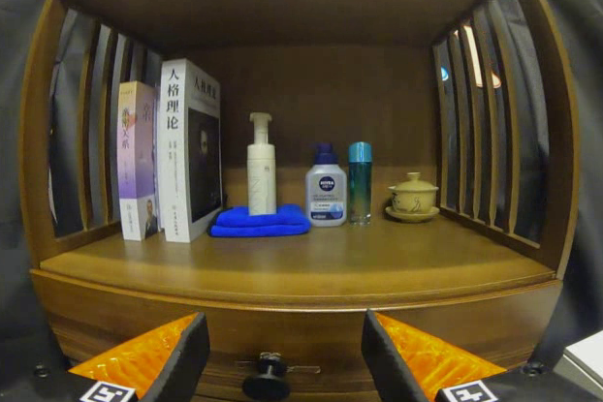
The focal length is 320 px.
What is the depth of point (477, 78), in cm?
38.0
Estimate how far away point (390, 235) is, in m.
0.406
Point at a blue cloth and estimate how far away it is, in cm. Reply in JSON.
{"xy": [234, 225], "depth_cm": 41.2}
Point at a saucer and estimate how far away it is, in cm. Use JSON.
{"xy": [411, 217], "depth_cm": 46.0}
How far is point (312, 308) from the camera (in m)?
0.227
